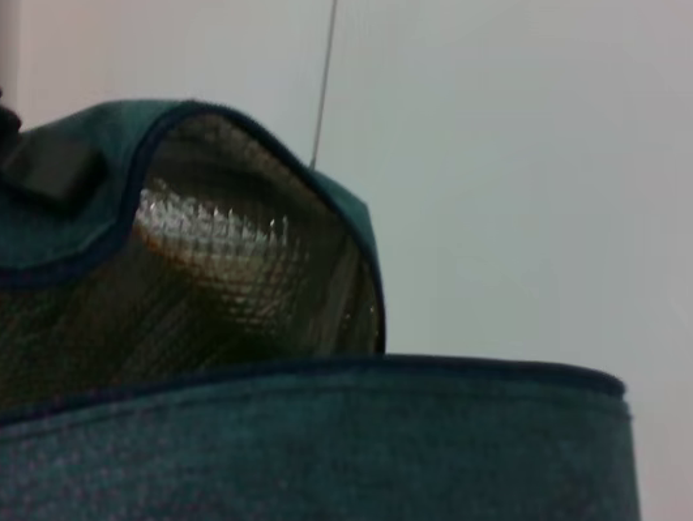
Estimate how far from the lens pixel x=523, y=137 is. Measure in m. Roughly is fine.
0.35 metres.
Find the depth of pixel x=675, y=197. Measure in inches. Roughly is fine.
12 inches.
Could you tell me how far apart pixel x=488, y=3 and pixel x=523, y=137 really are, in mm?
63 millimetres.
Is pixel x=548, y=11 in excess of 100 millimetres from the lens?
Yes.
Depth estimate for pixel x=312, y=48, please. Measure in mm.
458 millimetres.
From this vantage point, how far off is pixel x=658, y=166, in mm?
305 millimetres.
